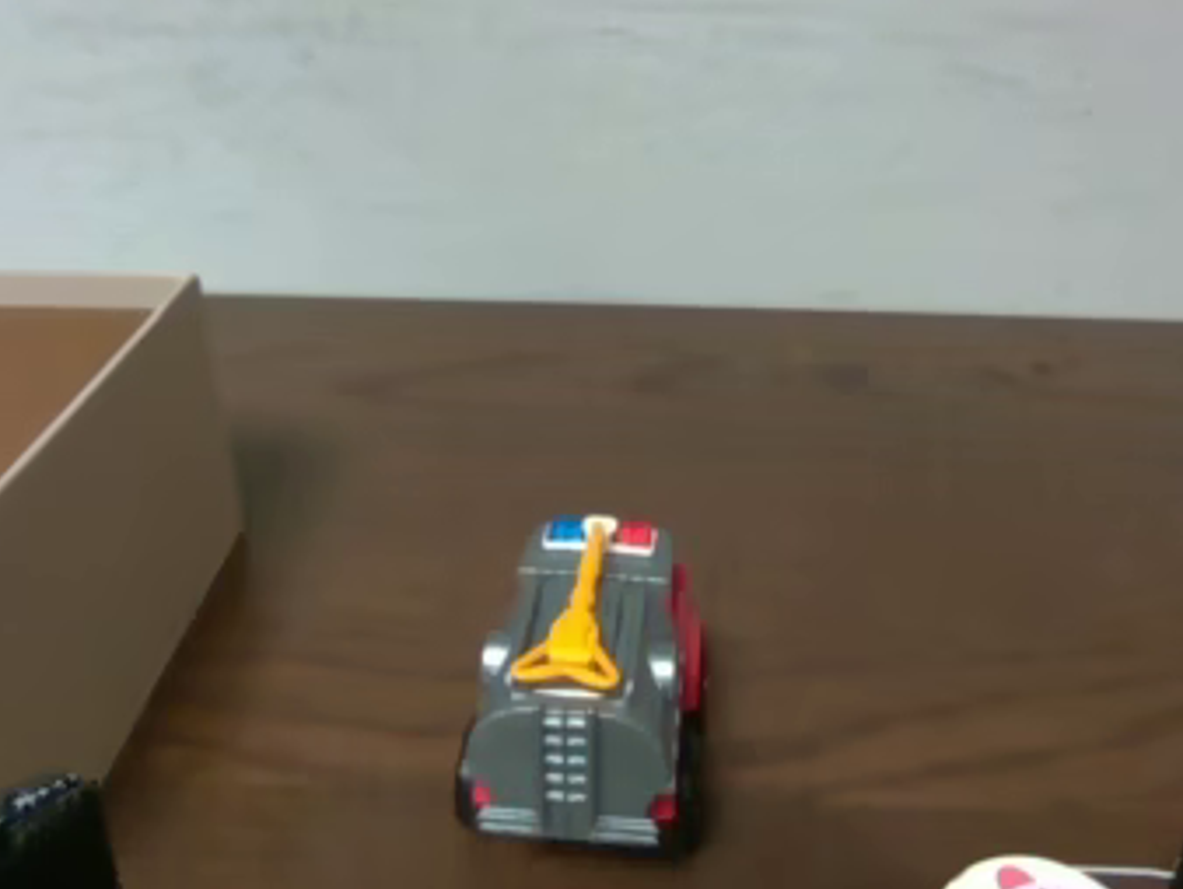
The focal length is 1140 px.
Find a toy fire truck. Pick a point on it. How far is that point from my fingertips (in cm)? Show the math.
Where the fingertips would meet: pixel (631, 878), depth: about 9.5 cm
Toy fire truck: pixel (586, 733), depth: about 27.7 cm
Ahead = object depth - fingertip depth = 27.7 - 9.5 = 18.2 cm
Right of the fingertips: about -1.1 cm
Down from the fingertips: about 3.2 cm
Total distance = sqrt(ahead^2 + right^2 + down^2) = sqrt(18.2^2 + (-1.1)^2 + 3.2^2) = 18.5 cm
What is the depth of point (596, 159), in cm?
58.5
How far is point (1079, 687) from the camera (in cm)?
36.1
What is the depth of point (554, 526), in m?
0.31
